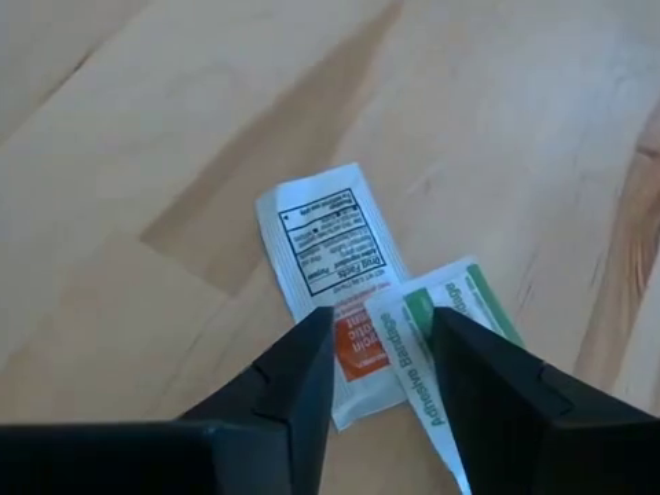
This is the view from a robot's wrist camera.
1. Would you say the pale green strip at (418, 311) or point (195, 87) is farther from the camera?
point (195, 87)
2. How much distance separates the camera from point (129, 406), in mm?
~106 millimeters
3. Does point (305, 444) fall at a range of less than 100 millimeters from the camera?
yes
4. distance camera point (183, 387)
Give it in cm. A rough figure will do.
~11 centimeters
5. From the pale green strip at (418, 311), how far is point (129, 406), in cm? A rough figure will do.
~7 centimeters
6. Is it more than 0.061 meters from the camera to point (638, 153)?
yes
